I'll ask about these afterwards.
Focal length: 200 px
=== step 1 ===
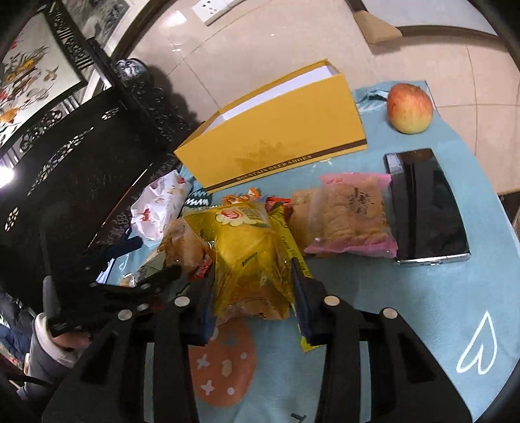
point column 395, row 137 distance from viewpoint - 235 millimeters.
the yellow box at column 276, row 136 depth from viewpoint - 282 millimeters.
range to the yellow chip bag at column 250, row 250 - 128 millimeters.
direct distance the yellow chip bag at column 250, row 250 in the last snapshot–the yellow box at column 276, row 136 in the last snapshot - 209 millimeters.
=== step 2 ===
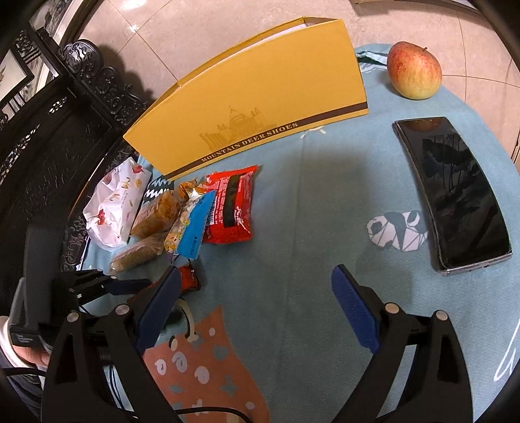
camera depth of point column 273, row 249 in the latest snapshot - 163 millimeters.
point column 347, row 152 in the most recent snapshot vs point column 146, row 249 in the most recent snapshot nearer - Point column 347, row 152 in the most recent snapshot.
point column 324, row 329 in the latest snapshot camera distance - 109 millimeters.
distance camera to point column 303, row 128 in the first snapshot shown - 261 millimeters.
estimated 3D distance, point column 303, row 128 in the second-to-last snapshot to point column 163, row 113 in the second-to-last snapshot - 493 millimeters.
